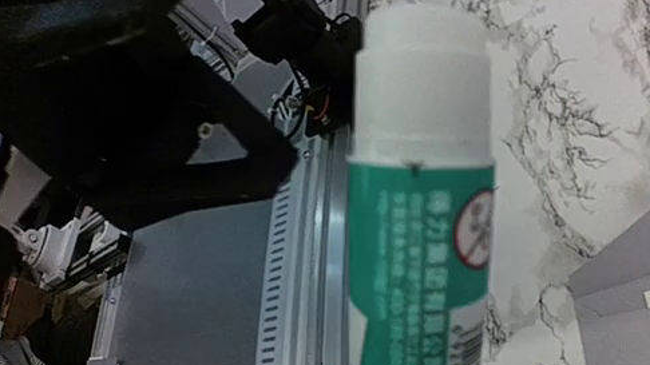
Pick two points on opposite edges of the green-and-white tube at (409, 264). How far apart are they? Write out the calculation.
Real size ≈ 1.7 cm
Endpoints: (351, 264), (487, 264)
Size in pixels = 487 - 351 = 136 px
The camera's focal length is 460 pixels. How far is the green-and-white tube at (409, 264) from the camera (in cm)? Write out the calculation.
Depth = focal length × real size / size in pixels = 460 × 1.7 / 136 = 5.8 cm
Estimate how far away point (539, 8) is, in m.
0.44
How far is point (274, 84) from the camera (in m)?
0.66
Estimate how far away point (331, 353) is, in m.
0.38
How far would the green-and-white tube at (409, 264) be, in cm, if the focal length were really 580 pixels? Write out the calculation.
Depth = focal length × real size / size in pixels = 580 × 1.7 / 136 = 7.2 cm
